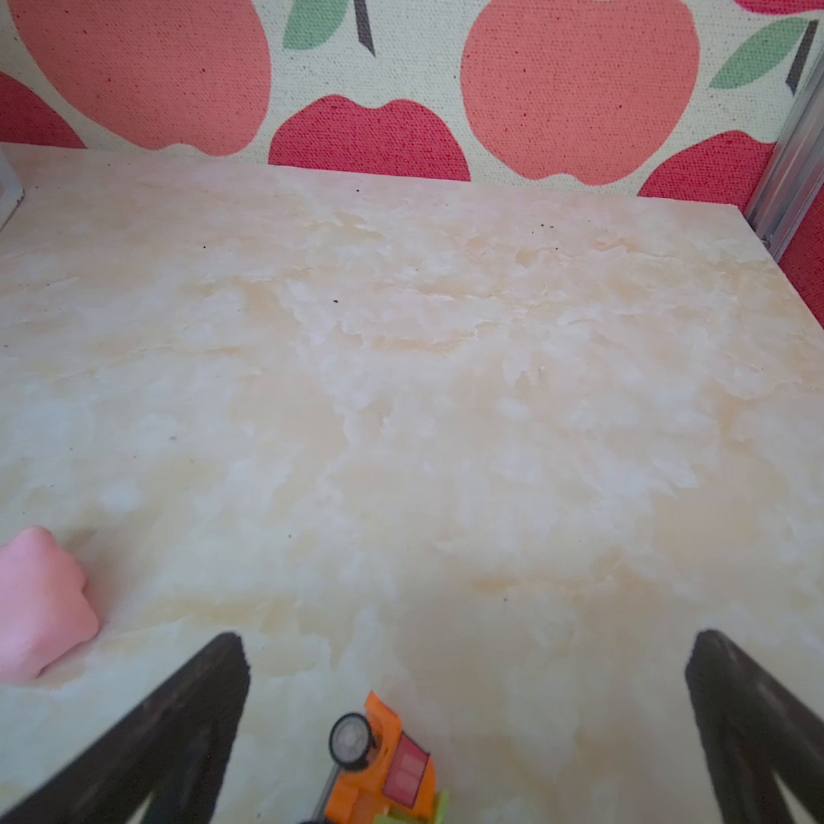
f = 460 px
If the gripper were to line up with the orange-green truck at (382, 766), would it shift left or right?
Left
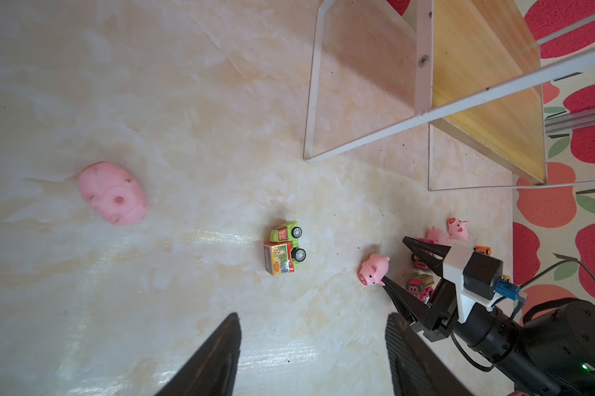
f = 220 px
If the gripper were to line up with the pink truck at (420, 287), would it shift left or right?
Right
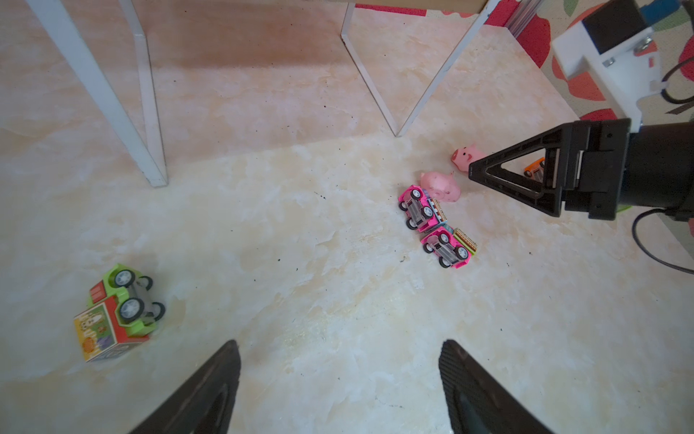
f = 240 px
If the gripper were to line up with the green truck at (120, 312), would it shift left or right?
Left
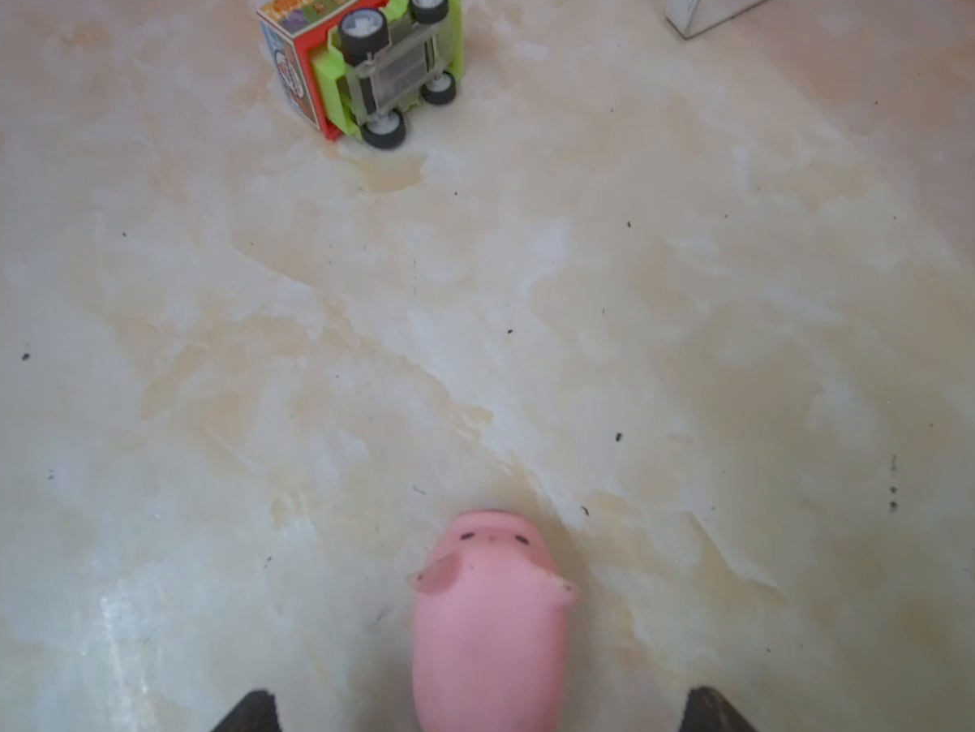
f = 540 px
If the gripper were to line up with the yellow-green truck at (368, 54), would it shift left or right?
Left
